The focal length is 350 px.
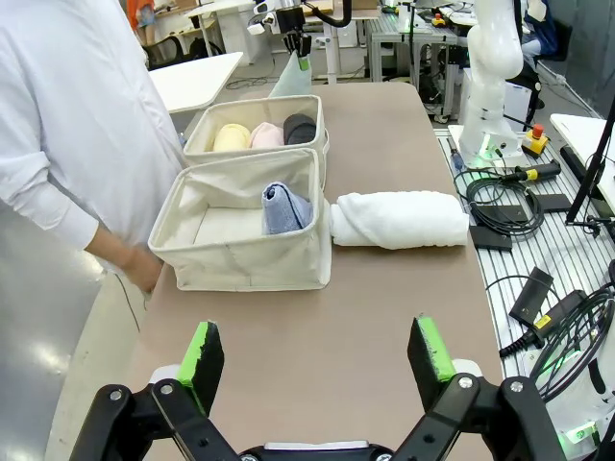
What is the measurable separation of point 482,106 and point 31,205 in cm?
113.2

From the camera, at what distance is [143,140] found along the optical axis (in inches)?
27.70

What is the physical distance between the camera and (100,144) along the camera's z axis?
0.61 metres

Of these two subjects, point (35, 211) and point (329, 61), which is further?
point (329, 61)

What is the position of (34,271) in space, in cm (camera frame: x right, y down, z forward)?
(-197.5, 26.6, 196.4)

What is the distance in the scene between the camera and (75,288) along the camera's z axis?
71.42 inches

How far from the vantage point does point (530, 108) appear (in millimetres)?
2030

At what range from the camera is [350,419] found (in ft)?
1.41

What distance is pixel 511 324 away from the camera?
2.043ft

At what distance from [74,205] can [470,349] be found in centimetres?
77.3

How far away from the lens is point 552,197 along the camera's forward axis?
0.82 metres

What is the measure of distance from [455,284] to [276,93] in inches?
26.37

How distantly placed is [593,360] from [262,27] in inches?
38.54

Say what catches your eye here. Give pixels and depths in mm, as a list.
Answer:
- grey roll (300,128): 755 mm

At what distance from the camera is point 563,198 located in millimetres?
808

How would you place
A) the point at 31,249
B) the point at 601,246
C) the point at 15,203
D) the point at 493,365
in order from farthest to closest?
the point at 31,249 > the point at 601,246 > the point at 15,203 > the point at 493,365

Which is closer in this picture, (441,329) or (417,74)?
(441,329)

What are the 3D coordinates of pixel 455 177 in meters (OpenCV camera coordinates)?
(0.433, -0.167, 0.936)
